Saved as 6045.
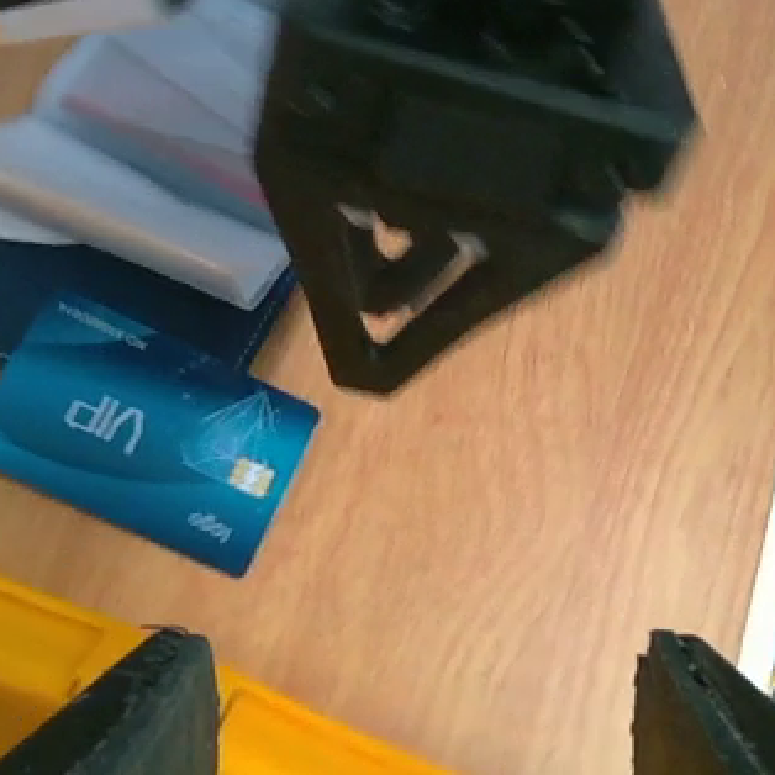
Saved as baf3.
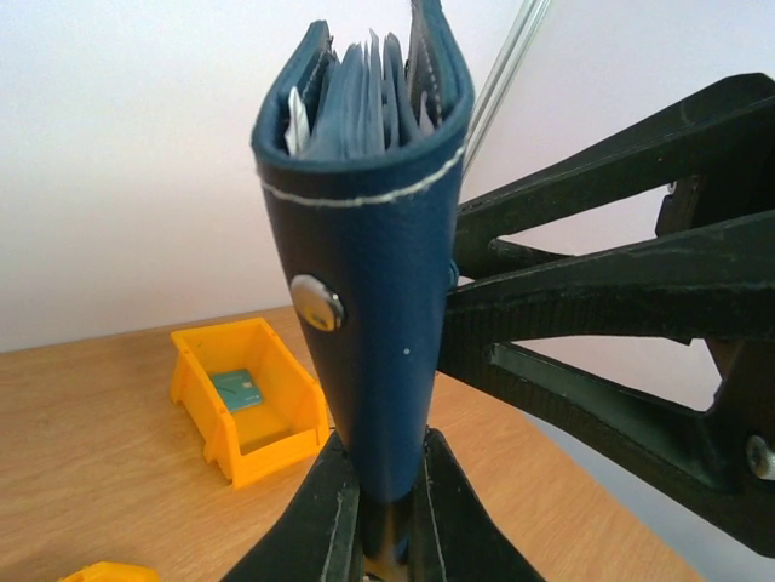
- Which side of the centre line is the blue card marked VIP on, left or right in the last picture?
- Left
